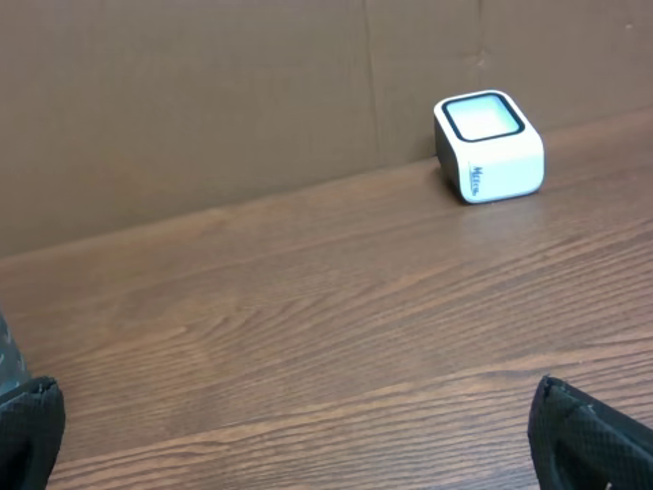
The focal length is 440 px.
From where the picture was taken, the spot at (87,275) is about 0.509 meters away.
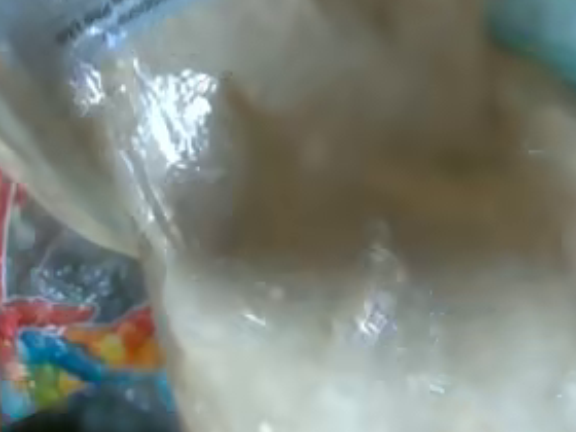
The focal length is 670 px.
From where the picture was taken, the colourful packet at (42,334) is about 0.215 meters away.
